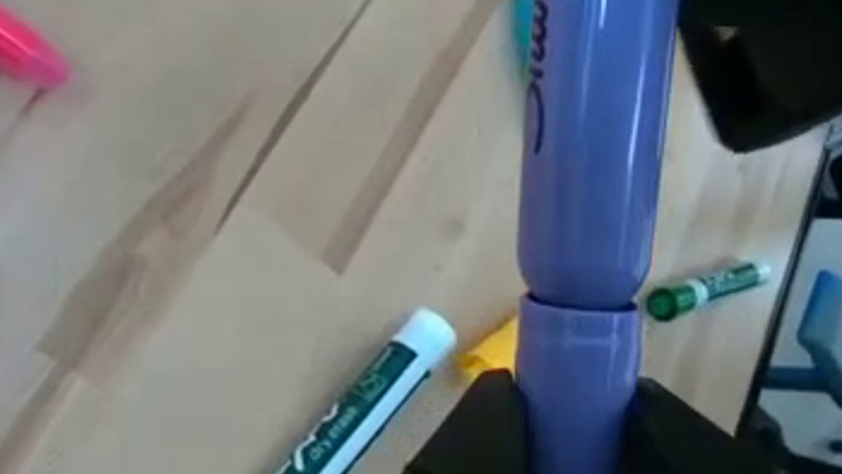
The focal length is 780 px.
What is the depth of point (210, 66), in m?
0.212
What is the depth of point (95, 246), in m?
0.193
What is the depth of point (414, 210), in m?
0.274
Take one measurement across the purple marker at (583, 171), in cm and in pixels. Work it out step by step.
Real size ≈ 1.6 cm
Edge pixels: (524, 167), (659, 178)
Apparent size = sqrt((659 - 524)^2 + (178 - 167)^2) = 135 px
